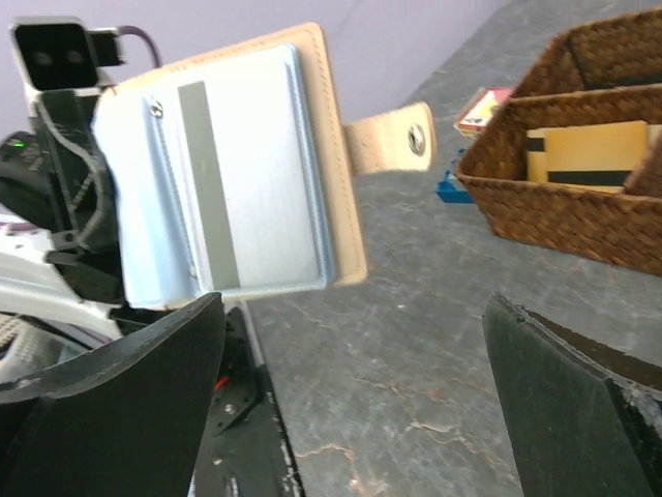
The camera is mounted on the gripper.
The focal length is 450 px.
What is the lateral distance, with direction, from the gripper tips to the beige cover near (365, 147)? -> Right 0.4 cm.
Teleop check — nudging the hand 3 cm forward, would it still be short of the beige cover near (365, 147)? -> Yes.
